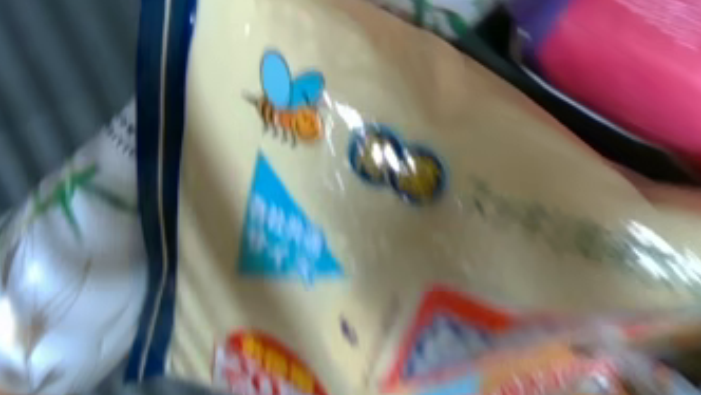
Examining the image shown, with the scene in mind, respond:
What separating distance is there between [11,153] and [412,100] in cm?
13.7

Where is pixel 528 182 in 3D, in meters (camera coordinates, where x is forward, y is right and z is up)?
(0.142, 0.038, 0.003)

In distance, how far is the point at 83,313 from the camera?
18.0 centimetres

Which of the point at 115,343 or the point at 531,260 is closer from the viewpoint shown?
the point at 531,260

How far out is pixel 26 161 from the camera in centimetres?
22.1

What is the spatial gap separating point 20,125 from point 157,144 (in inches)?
2.91

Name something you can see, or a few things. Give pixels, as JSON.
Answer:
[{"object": "yellow snack bag", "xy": [455, 288]}]

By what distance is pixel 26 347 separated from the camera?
178 mm

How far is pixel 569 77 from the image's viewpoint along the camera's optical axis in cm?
16.2

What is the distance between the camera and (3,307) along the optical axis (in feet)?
0.578

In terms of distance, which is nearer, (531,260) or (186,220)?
(531,260)

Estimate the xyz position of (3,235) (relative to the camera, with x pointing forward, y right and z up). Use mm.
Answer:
(179, -84, -10)

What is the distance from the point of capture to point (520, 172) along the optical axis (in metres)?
0.142

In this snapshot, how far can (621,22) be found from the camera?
0.502 ft

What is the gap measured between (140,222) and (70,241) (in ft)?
0.056

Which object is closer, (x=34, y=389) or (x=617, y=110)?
(x=617, y=110)

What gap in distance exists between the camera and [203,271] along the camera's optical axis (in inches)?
6.85

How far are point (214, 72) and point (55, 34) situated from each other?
0.082 m
